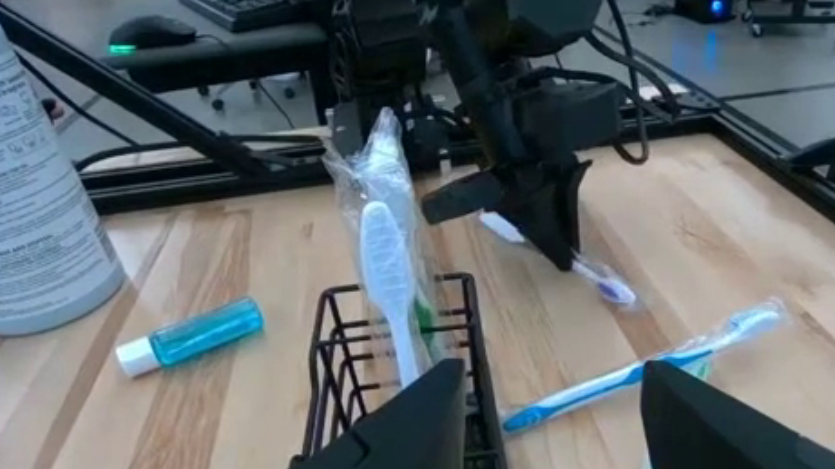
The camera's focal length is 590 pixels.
> Fingertip proximity: the toothbrush located at 386,272 or the white cap located at 133,354?
the toothbrush
> Is the gripper going to be short of the translucent blue bottle even after moving 0.2 m in the direction it points? (yes/no)
yes
> Is the translucent blue bottle rightward of where the gripper currently is? (yes/no)
no
